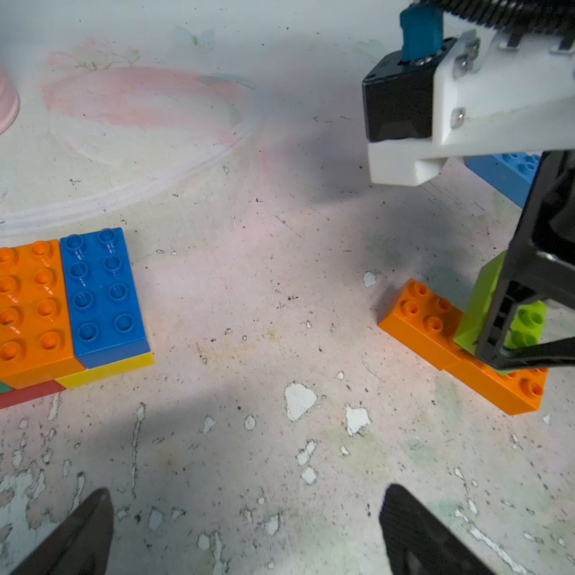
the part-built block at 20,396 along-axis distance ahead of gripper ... 6.3 cm.
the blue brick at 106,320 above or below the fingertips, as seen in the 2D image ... Above.
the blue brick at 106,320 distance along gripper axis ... 7.3 cm.
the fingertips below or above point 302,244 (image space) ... Below.
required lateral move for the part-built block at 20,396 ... Left.
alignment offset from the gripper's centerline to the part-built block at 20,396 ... 11.4 cm left and 2.2 cm down.
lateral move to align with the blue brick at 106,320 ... 6.8 cm left.
